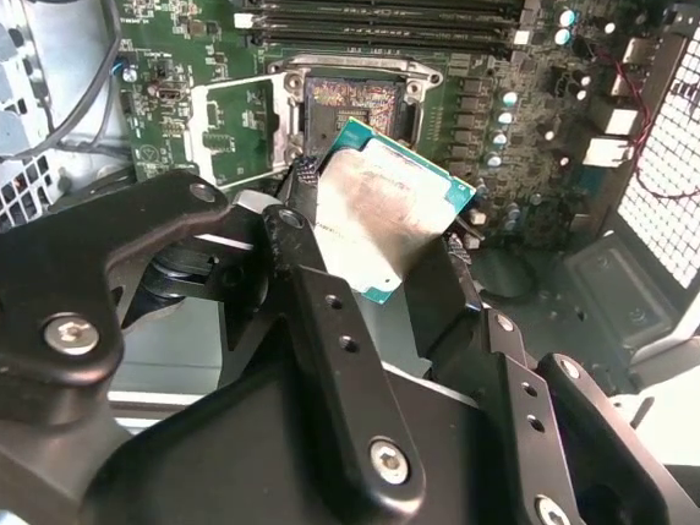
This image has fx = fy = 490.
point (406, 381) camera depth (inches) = 3.5
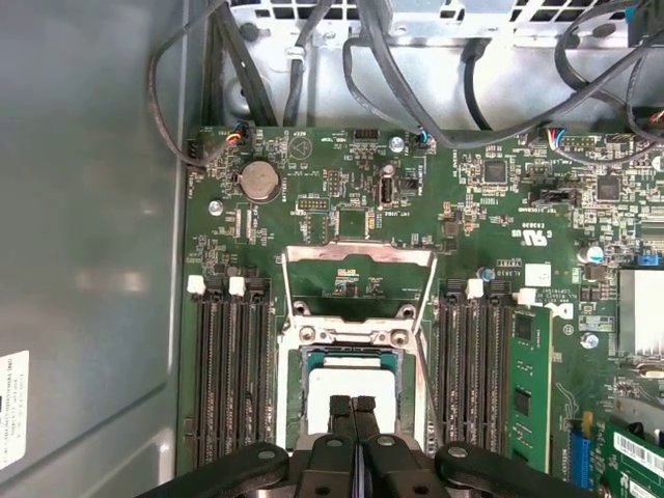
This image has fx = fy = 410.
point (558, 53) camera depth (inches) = 8.0
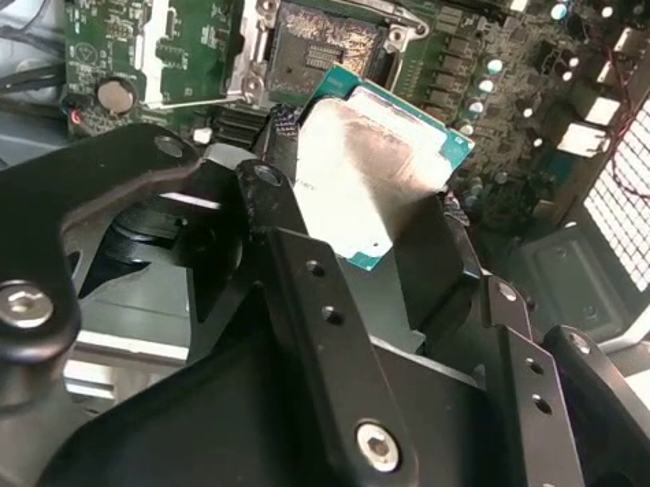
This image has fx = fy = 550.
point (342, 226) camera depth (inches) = 5.9
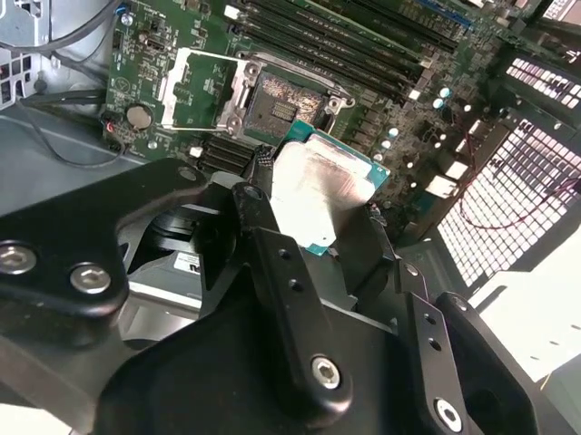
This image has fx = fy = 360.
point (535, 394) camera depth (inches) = 3.4
